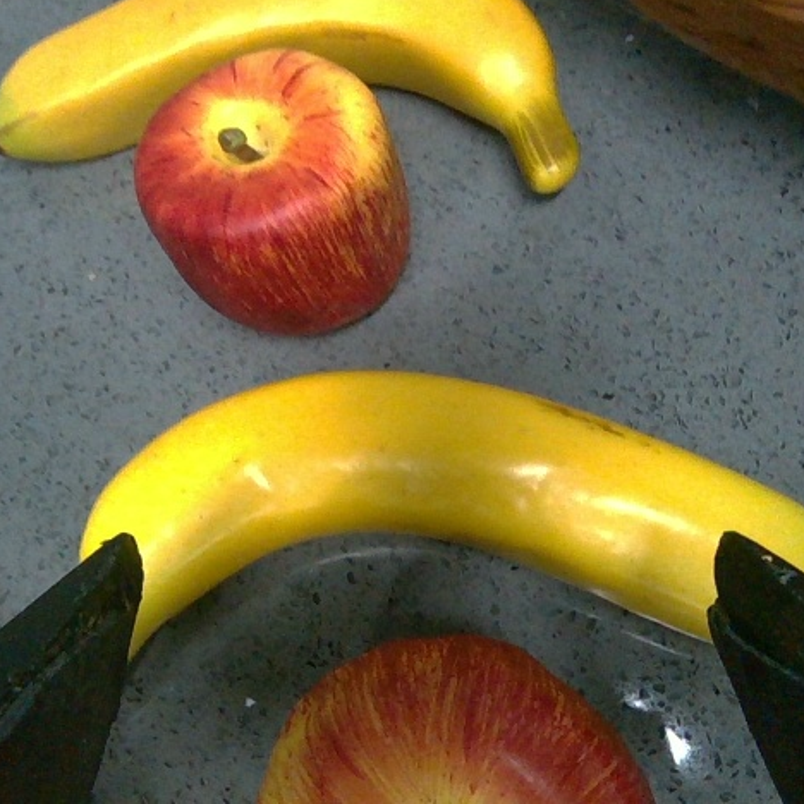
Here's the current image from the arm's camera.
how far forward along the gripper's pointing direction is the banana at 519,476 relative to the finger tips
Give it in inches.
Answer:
1.7
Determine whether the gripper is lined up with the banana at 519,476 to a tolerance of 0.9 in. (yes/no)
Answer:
No.
